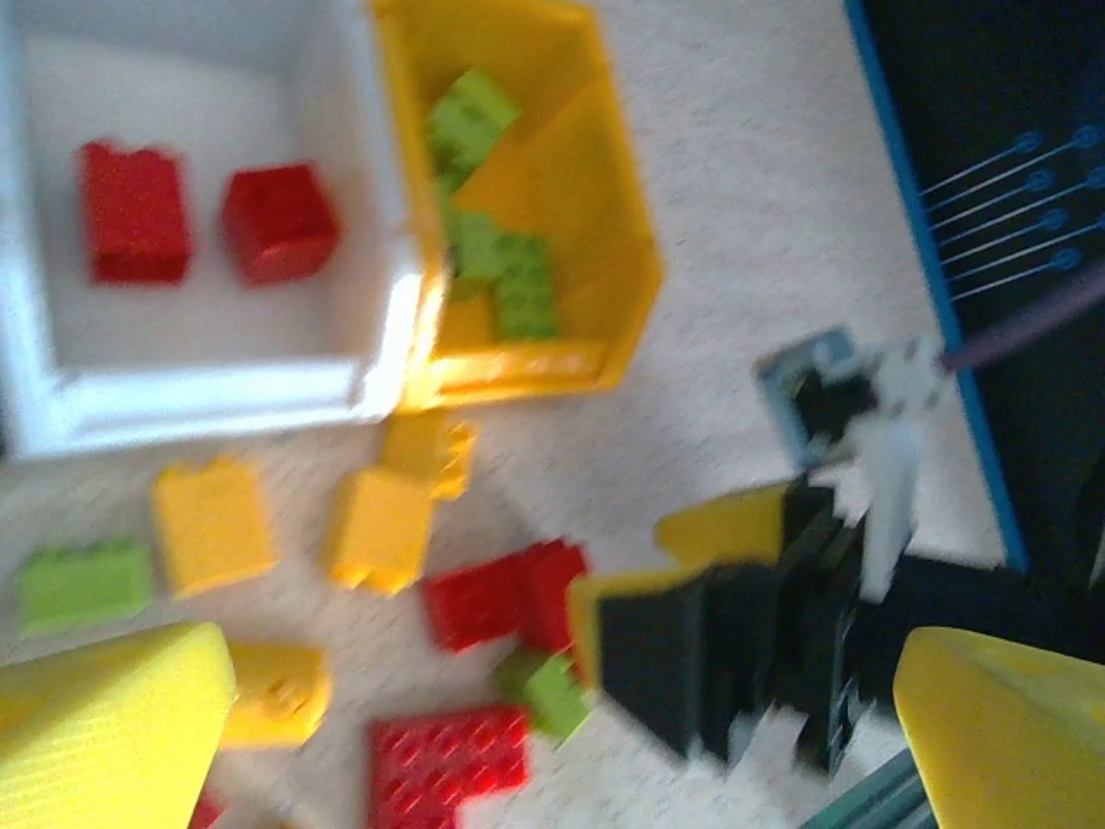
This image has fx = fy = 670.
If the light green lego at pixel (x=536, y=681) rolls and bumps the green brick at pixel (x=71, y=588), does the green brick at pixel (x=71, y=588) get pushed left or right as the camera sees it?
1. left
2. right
1.
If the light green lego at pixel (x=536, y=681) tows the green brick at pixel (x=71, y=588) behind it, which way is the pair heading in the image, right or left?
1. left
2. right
2.
